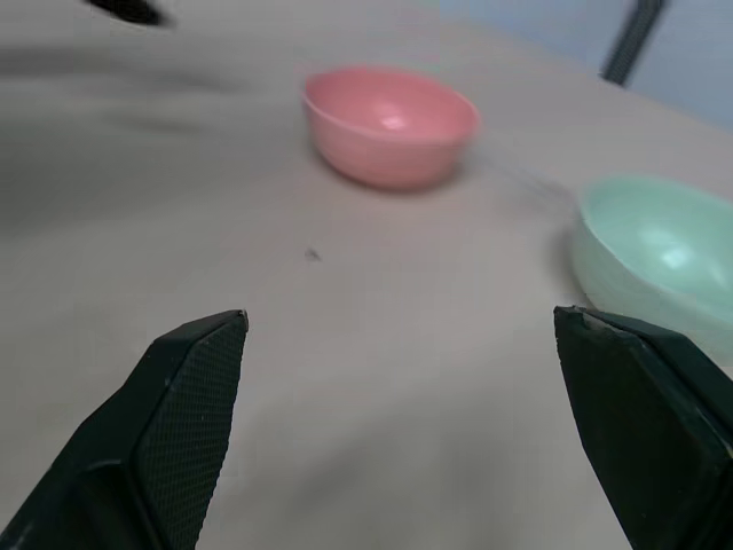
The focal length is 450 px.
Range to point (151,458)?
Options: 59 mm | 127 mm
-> 59 mm
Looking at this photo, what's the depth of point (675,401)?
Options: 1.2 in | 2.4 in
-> 2.4 in
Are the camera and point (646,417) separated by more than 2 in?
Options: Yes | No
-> Yes
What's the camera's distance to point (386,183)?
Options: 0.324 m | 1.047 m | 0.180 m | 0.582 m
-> 0.324 m
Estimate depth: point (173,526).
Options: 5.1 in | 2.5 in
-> 2.5 in
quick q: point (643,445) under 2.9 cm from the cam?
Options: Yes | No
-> No
